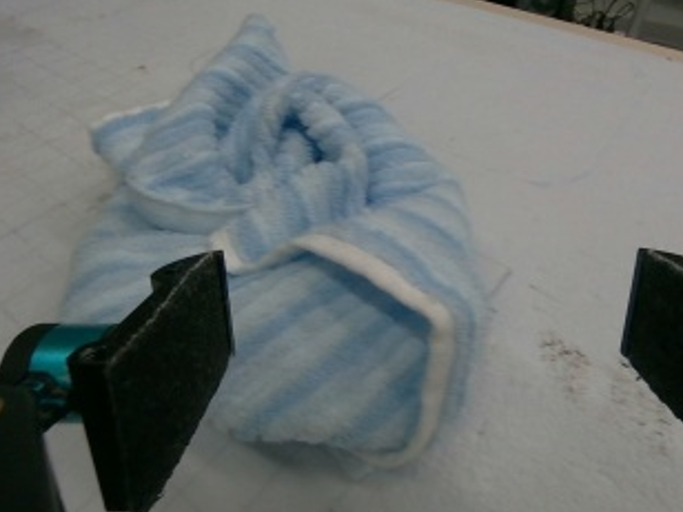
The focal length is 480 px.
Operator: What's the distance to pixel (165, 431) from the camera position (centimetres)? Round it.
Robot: Roughly 7 cm from the viewpoint.
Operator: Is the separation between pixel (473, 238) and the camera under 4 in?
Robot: no
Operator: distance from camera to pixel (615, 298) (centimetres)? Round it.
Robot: Estimated at 19 cm.
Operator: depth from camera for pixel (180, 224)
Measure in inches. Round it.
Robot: 7 in.
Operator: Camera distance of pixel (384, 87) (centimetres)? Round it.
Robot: The depth is 31 cm.
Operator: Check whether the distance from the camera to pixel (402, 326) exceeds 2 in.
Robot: yes
